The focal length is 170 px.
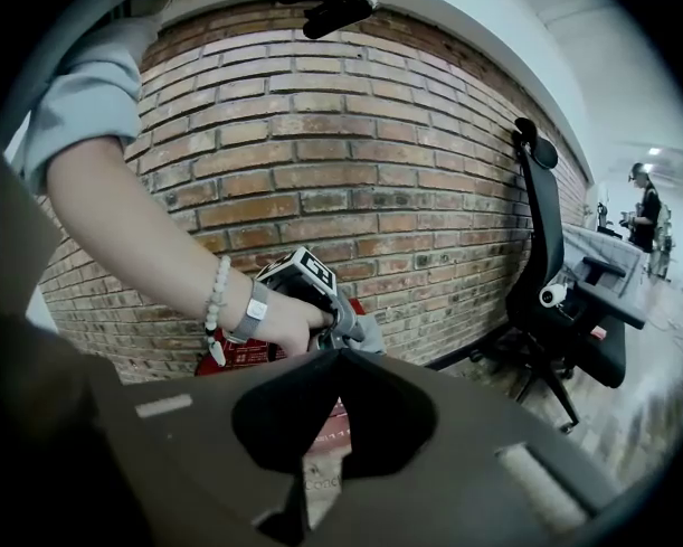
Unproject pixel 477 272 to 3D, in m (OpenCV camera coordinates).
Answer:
(0.552, -0.002, 0.574)

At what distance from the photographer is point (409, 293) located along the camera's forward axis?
52.0 centimetres

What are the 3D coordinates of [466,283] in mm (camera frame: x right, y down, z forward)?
(495, 42, 577)

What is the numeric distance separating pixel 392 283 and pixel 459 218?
310mm

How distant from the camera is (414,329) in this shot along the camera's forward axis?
593mm

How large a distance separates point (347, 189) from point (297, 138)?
16.2 cm

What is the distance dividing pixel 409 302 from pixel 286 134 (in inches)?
22.95

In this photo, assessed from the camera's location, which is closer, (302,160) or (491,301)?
(302,160)

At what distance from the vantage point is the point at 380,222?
416 mm

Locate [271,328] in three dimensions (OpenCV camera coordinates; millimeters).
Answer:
(-61, 48, 136)

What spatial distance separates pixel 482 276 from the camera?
59.0cm

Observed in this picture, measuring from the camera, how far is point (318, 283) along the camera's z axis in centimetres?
18.5

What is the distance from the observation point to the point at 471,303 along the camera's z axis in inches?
24.93

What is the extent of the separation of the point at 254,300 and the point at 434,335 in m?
0.73

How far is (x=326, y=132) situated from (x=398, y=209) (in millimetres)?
259

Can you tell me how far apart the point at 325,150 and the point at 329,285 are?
319 mm

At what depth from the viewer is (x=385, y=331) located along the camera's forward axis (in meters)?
0.56

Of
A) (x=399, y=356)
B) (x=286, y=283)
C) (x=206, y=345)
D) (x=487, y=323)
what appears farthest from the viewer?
(x=487, y=323)

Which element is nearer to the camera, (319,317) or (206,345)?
(319,317)

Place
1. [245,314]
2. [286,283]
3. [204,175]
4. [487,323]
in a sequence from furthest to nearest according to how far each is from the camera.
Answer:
[487,323] > [204,175] > [286,283] > [245,314]

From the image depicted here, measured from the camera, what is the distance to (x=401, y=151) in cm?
35.9

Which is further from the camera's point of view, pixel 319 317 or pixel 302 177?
pixel 302 177

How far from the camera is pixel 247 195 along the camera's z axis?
1.069 feet
